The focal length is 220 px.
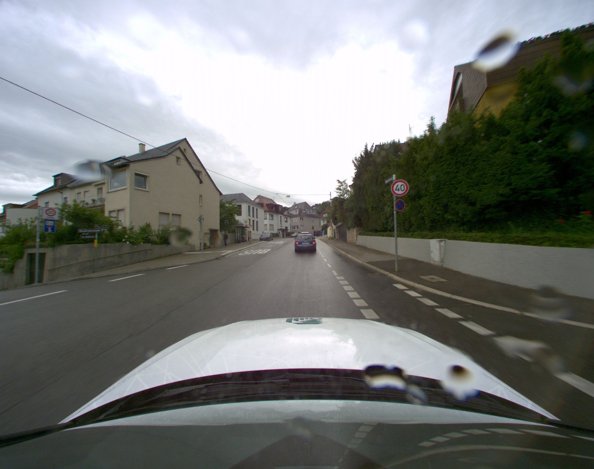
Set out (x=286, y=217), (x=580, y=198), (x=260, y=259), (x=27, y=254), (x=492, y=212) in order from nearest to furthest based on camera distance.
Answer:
(x=580, y=198) → (x=492, y=212) → (x=260, y=259) → (x=27, y=254) → (x=286, y=217)

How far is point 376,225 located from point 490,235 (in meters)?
10.8

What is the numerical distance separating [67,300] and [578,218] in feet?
43.3

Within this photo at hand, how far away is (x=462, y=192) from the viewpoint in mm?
7744

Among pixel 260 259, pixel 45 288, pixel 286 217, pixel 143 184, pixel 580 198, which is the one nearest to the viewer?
pixel 580 198

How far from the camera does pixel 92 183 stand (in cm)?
2180

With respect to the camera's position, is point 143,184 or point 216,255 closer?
point 216,255

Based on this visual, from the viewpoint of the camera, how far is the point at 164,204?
1955 centimetres

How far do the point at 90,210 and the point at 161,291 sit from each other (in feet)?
40.2

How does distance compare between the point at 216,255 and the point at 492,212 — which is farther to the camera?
the point at 216,255

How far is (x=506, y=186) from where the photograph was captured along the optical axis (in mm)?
6294

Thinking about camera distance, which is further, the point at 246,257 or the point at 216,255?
the point at 216,255

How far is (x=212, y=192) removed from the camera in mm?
27611

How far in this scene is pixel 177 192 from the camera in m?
20.7

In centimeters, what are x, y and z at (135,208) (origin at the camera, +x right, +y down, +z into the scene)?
(-1293, -189, 1733)

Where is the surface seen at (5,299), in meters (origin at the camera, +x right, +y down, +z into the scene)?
(-8.40, 1.87, 6.32)

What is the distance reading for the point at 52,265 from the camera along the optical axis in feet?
42.6

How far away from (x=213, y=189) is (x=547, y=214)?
28.3 m

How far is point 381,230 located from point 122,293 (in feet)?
52.1

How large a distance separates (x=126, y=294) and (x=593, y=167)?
12.3m

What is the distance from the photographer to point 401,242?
12102 millimetres

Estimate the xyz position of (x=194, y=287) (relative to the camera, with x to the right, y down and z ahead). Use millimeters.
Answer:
(-3152, 1598, 6590)

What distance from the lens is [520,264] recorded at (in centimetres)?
574
